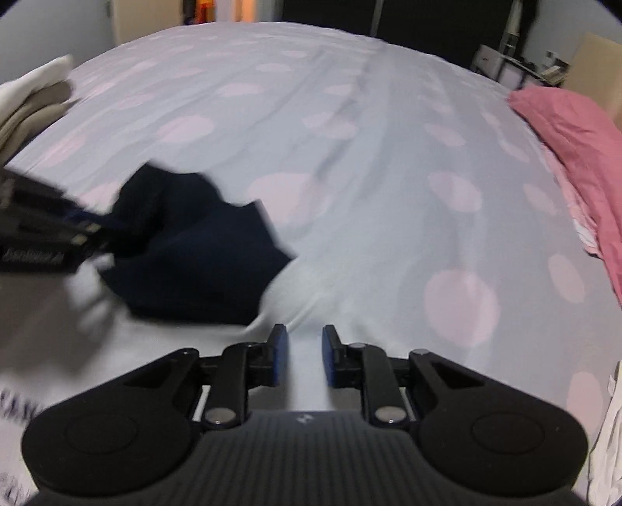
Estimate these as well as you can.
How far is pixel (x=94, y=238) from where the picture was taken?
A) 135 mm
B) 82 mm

A

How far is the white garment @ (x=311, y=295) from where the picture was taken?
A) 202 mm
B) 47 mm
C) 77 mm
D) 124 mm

A

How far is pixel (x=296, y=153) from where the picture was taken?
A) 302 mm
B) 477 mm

A

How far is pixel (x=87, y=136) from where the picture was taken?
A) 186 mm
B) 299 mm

B

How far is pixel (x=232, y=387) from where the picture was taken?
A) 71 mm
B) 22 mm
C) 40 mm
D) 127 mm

A

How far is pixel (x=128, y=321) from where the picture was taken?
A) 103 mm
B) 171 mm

B

